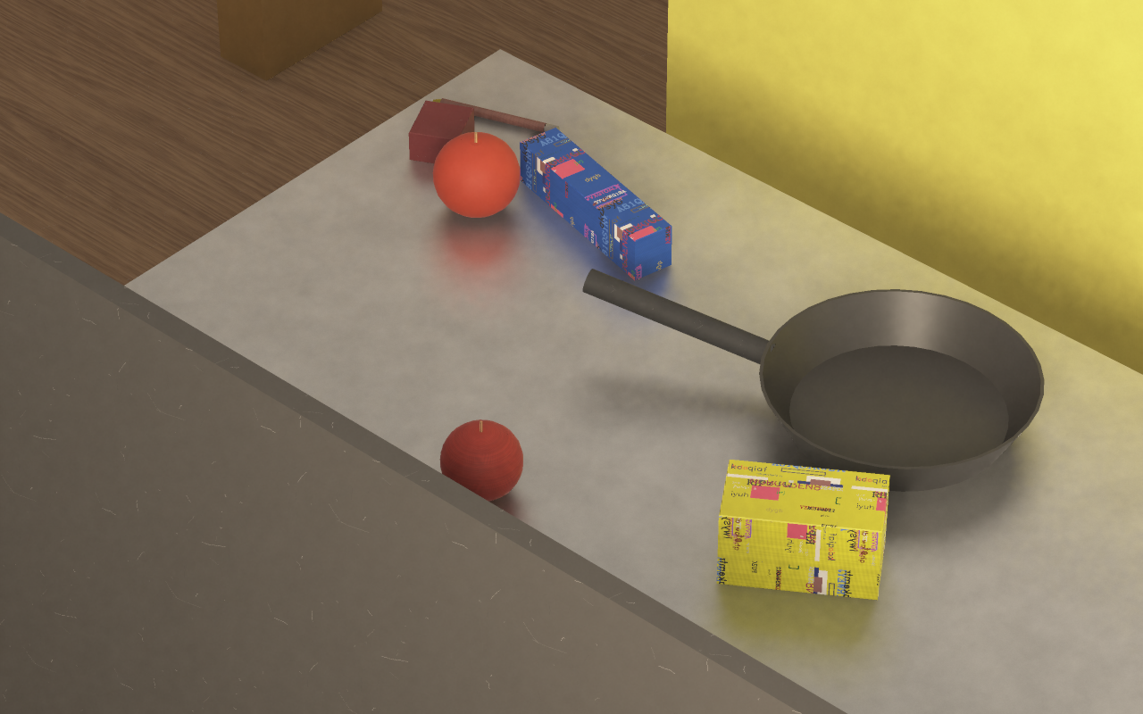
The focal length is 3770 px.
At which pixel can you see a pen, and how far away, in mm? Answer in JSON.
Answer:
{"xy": [504, 117], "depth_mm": 3538}

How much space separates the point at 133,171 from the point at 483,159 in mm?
1302

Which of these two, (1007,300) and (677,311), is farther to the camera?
(1007,300)

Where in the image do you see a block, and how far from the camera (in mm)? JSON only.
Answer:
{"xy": [438, 128], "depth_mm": 3482}

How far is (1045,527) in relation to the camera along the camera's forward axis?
10.165 feet

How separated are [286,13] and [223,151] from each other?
0.681 ft

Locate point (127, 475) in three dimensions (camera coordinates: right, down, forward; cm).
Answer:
(-34.6, 9.2, 294.1)

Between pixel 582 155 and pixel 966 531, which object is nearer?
pixel 966 531

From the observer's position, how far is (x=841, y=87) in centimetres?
373.8

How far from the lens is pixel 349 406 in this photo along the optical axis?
322.1 cm

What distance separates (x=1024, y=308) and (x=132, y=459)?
1.12m

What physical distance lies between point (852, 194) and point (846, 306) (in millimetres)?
553

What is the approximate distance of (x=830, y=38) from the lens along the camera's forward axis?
12.187ft

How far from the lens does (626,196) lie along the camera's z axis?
11.083 feet

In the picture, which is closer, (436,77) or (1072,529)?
(1072,529)

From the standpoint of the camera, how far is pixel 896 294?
10.732 ft

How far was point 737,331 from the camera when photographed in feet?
10.56

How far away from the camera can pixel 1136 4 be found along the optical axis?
341.8 centimetres

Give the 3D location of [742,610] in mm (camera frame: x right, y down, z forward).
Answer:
(137, 203, 3022)
